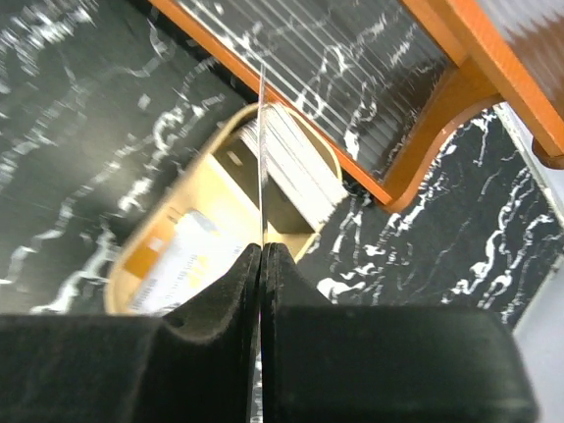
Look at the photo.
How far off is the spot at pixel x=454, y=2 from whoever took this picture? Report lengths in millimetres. 185 millimetres
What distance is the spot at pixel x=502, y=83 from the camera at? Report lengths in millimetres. 207 millimetres
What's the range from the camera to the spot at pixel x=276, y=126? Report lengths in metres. 0.254 metres
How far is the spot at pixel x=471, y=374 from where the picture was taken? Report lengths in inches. 1.2 inches
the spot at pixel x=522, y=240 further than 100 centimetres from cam nope
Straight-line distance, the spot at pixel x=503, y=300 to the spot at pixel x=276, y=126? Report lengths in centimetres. 36.8 centimetres
